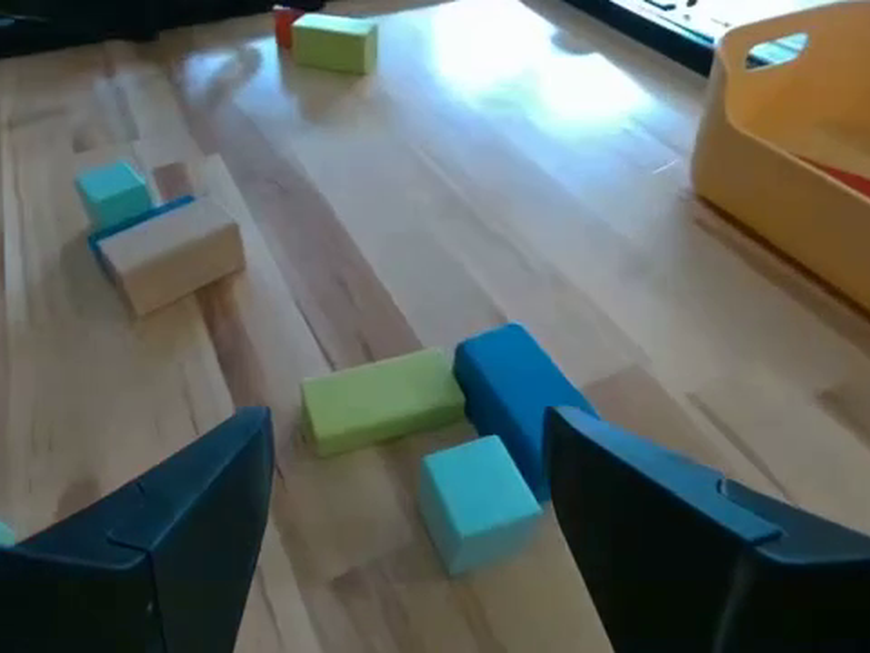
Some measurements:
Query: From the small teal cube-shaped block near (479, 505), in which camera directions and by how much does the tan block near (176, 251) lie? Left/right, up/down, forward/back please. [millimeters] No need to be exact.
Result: 122 mm to the left, 91 mm up, 87 mm forward
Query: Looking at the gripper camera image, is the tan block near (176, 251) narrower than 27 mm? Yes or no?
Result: no
